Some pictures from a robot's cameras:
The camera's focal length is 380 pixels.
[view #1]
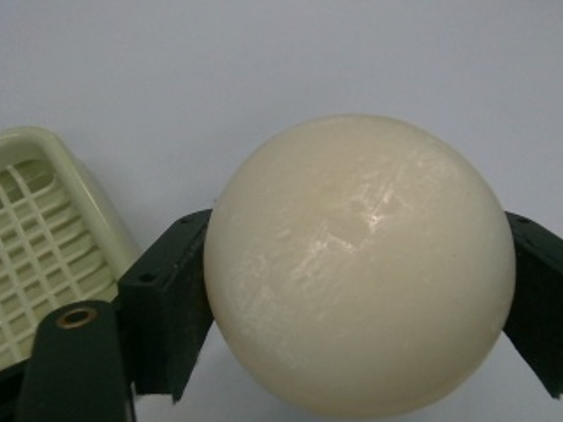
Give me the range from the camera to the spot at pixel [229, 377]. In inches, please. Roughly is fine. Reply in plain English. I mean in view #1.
Approximately 6 in.

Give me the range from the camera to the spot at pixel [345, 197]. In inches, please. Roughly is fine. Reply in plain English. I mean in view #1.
3 in.

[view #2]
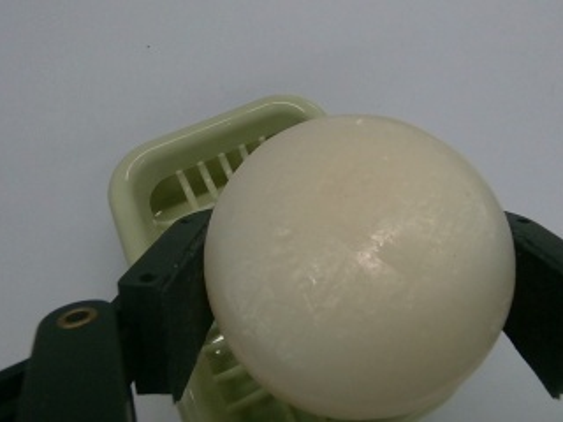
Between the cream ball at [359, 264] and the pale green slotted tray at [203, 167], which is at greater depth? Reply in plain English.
The pale green slotted tray is the more distant one.

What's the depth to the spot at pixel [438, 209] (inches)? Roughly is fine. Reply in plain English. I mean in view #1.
Maybe 3 in.

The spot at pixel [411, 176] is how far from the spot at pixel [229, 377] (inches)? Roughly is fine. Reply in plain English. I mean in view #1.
Looks like 5 in.

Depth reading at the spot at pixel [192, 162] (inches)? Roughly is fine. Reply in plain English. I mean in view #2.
Approximately 6 in.

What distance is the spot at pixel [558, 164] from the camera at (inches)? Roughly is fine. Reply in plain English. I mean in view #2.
The depth is 7 in.

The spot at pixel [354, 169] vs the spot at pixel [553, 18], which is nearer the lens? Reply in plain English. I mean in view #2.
the spot at pixel [354, 169]

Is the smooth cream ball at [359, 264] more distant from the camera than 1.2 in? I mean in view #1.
Yes.

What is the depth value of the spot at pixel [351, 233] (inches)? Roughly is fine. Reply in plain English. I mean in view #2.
The camera is 3 in from the spot at pixel [351, 233].

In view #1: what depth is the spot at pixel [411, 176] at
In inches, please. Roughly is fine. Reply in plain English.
3 in from the camera.

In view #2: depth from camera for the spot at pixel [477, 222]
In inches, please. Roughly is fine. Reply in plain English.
That's 3 in.

